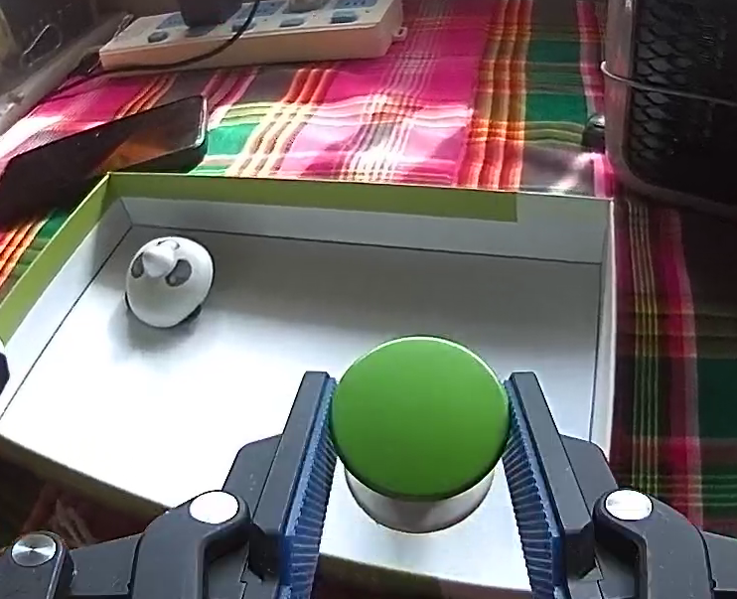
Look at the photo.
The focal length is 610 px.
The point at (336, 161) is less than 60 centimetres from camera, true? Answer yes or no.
Yes.
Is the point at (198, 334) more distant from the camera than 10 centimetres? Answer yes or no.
Yes.
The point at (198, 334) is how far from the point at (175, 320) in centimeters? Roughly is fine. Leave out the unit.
1
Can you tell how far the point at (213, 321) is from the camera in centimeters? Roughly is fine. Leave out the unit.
25
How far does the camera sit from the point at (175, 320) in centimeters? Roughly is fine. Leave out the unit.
25
